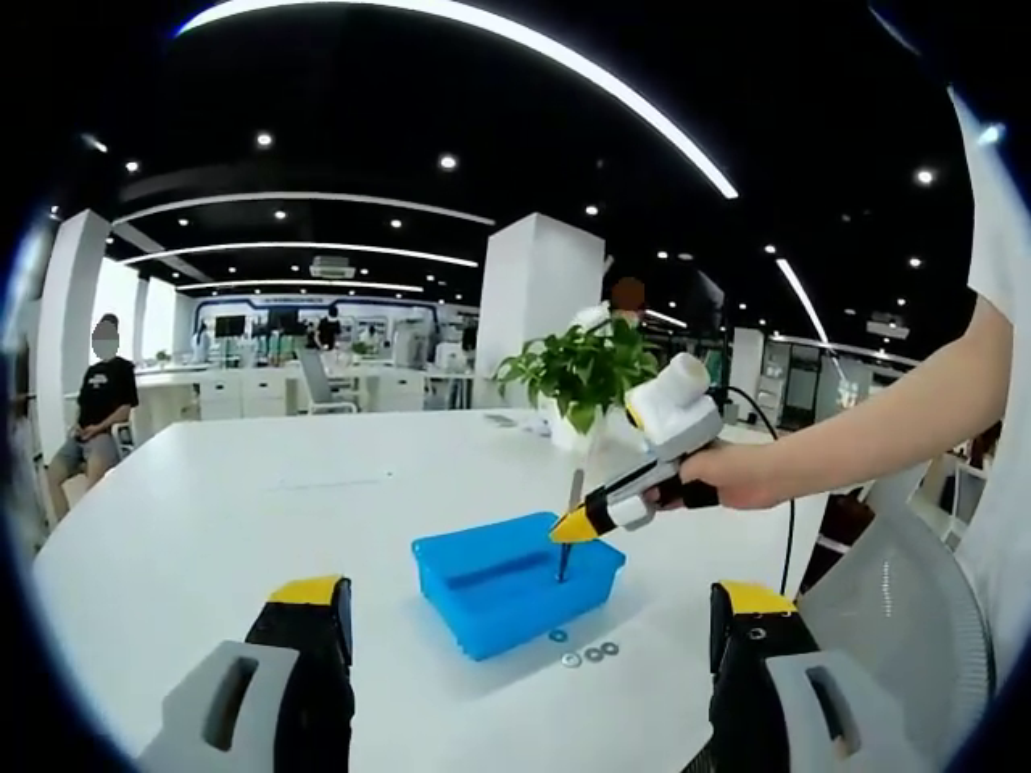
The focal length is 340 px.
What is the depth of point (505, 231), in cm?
340.2
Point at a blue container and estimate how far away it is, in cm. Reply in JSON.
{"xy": [488, 578], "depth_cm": 32.2}
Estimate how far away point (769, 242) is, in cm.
247.0
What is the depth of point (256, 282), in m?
3.884
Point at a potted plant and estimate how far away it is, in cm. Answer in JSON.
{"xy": [582, 369], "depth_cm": 71.2}
